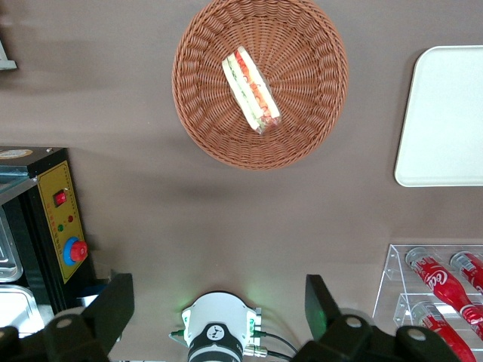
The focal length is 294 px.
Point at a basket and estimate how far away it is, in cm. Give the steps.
Position in the image: (204, 127)
Edge pixels: (172, 84), (347, 84)
Size in the image = 347 - 172 = 175 px
True size ≈ 29.1 cm
Depth = focal length · true size / size in the image = 294 · 29.1 / 175 = 48.9 cm
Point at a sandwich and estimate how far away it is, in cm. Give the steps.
Position in the image: (251, 89)
Edge pixels: (234, 98), (266, 82)
Size in the image = √((266 - 234)² + (98 - 82)²) = 36 px
True size ≈ 5.4 cm
Depth = focal length · true size / size in the image = 294 · 5.4 / 36 = 44.1 cm
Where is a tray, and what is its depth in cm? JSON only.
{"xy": [445, 114], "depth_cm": 55.7}
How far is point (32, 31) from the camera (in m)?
0.51
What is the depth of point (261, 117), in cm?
43.7
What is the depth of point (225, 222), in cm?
65.2
